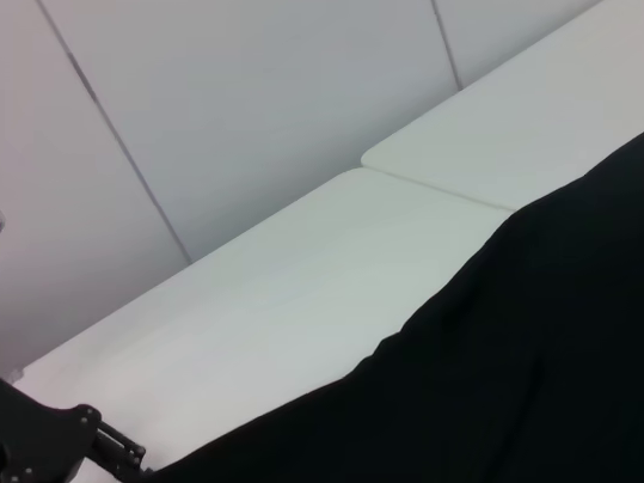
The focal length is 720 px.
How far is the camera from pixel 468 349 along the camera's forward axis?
0.470 meters

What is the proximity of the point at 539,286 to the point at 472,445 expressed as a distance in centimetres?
13.7

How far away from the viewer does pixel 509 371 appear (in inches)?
17.25

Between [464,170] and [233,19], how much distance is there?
0.281 metres

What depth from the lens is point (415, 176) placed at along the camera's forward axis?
2.386ft

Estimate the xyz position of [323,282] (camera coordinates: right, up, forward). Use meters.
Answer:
(0.001, -0.036, 0.625)

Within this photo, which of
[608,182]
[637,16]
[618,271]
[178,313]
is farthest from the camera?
[637,16]

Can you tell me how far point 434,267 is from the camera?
57.4 centimetres

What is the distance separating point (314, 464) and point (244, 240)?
358 mm

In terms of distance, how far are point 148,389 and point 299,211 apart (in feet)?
0.848

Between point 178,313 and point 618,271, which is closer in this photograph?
point 618,271

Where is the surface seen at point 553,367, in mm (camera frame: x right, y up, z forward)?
(137, -74, 426)

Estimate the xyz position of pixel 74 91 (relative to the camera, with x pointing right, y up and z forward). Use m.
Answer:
(-0.236, 0.144, 0.705)

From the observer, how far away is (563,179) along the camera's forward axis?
0.607 meters

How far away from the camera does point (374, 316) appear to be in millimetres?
551

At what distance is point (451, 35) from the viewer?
2.820 feet

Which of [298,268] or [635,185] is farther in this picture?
[298,268]

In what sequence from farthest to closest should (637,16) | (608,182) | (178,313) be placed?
(637,16) > (178,313) > (608,182)

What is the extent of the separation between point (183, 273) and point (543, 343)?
419mm

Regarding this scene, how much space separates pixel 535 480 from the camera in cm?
37.0

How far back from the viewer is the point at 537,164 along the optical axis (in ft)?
2.124

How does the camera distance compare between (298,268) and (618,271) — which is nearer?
(618,271)

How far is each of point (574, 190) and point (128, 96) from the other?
434 millimetres
